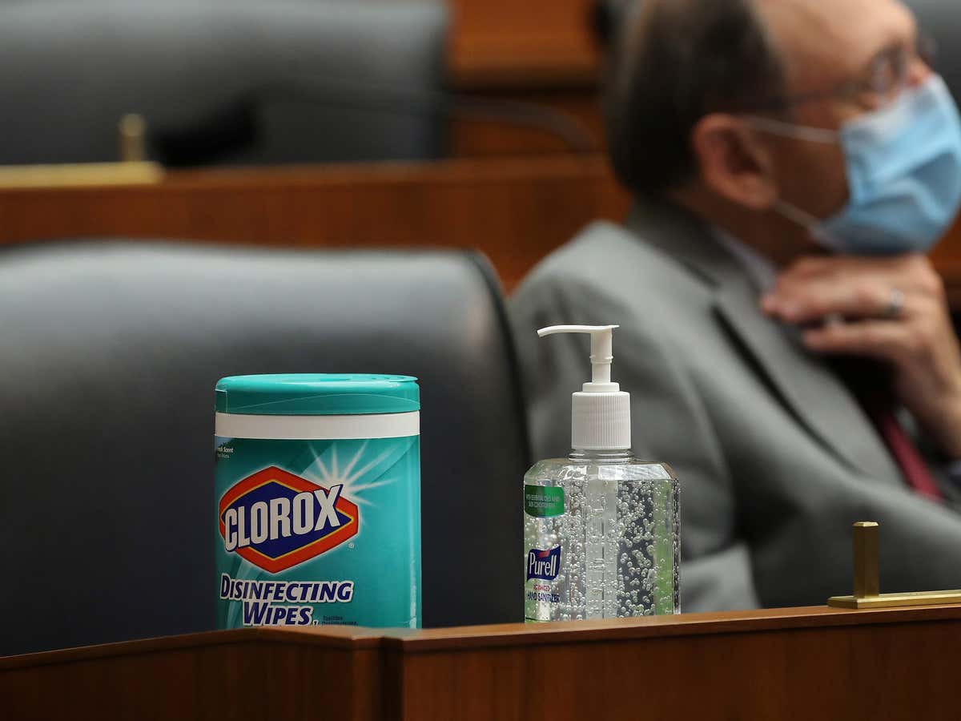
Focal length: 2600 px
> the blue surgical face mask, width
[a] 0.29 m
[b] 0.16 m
[b] 0.16 m
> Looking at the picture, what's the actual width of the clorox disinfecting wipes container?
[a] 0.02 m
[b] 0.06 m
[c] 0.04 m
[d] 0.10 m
[d] 0.10 m
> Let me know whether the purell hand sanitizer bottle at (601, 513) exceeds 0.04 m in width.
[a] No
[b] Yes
[b] Yes
